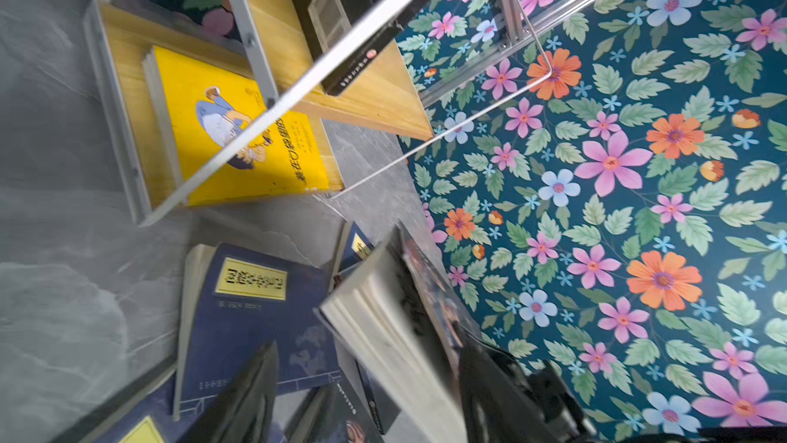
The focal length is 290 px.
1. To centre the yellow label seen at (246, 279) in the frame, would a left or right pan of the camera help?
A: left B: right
A
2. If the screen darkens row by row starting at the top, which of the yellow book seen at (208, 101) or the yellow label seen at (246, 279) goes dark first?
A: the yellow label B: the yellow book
B
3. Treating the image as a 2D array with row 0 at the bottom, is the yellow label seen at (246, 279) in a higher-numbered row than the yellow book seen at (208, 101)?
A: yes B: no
B
